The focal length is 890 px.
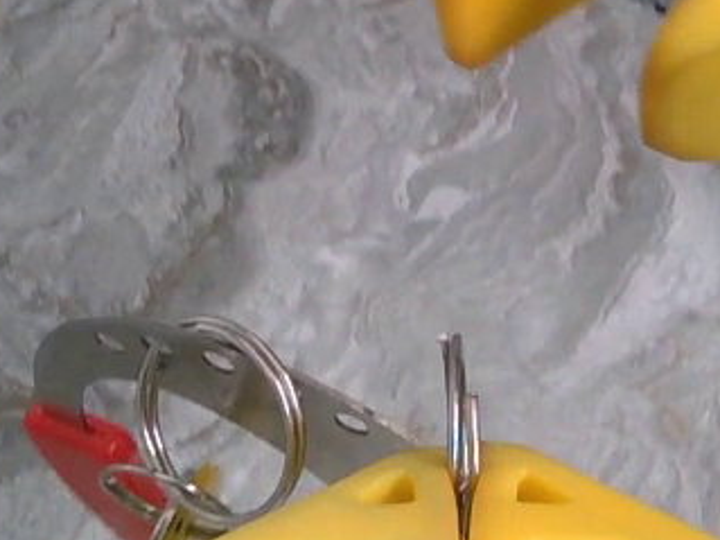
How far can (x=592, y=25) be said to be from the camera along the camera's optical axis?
22.93 inches

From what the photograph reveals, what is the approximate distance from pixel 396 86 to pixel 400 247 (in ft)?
0.412

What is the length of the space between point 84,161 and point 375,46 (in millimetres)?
191

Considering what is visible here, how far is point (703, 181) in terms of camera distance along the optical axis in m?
0.492

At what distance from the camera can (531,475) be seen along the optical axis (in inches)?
3.28

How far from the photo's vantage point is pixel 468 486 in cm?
8.2

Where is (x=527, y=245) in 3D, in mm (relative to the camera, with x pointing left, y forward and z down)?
(-87, 456, -13)

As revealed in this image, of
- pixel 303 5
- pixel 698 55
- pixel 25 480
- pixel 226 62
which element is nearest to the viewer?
pixel 698 55

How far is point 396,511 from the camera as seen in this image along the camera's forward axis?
3.10 inches

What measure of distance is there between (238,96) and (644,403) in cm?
28.1

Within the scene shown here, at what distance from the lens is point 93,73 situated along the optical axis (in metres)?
0.518

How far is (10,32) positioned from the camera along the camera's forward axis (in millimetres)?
537

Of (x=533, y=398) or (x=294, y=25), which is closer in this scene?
(x=533, y=398)

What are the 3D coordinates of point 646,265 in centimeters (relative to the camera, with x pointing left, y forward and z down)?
(-14.9, 45.1, -0.2)

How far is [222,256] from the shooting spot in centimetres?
43.9

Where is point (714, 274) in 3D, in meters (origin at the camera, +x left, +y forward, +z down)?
(-0.184, 0.449, 0.003)

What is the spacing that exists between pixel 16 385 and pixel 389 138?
22.7 cm

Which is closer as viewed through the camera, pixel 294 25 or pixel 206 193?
pixel 206 193

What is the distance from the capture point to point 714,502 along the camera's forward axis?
372mm

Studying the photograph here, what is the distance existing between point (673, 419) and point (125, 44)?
14.76 inches

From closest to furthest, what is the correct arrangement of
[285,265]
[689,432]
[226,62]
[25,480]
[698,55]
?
1. [698,55]
2. [25,480]
3. [689,432]
4. [285,265]
5. [226,62]

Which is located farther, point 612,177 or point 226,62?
point 226,62

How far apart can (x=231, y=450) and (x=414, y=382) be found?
8.3cm
